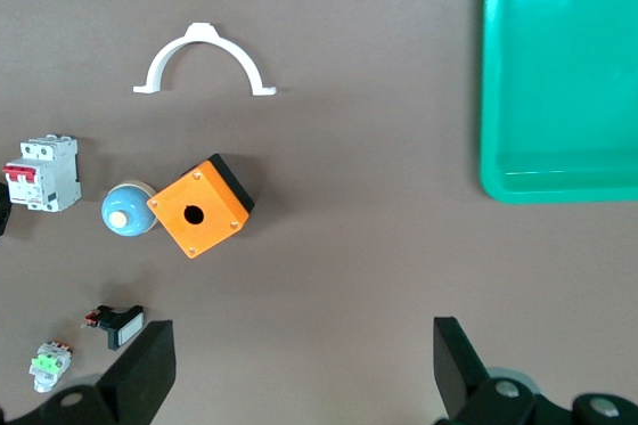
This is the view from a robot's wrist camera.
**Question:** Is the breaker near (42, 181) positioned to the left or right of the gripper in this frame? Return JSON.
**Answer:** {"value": "left"}

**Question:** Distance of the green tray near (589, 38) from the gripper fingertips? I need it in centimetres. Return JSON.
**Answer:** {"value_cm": 42.9}

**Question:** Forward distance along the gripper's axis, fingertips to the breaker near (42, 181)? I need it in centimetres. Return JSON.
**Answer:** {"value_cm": 30.3}

